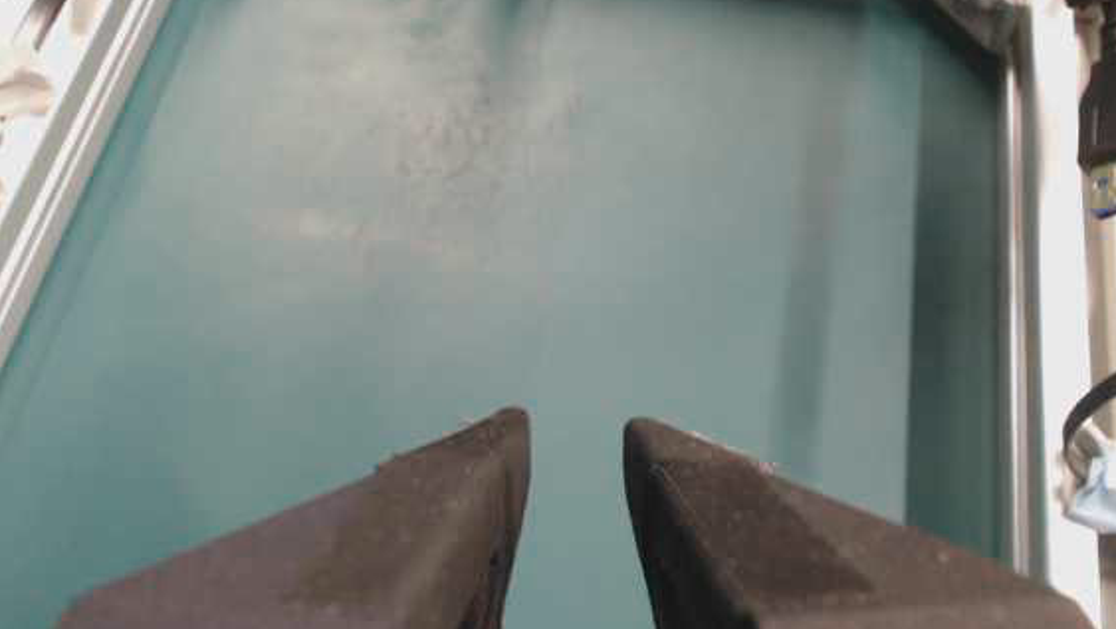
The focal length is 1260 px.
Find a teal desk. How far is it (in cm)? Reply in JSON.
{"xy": [530, 223], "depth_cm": 34.0}
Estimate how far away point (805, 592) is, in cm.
8.2
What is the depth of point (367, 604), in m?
0.080
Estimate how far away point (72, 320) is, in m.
0.316
